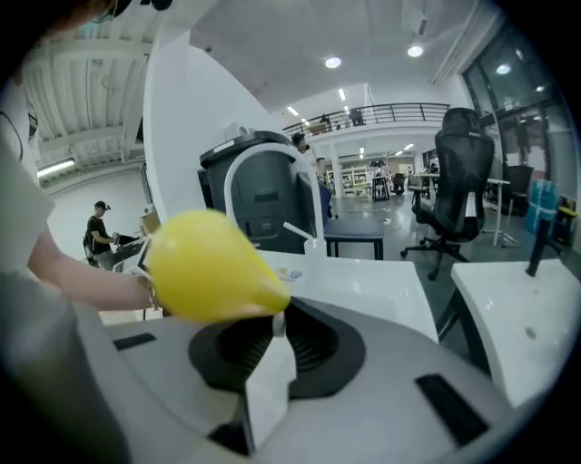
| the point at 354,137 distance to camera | 386 cm |
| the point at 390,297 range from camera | 24 cm |
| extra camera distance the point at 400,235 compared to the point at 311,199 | 69 cm |
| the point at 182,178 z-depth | 62 cm |
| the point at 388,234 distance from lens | 156 cm |
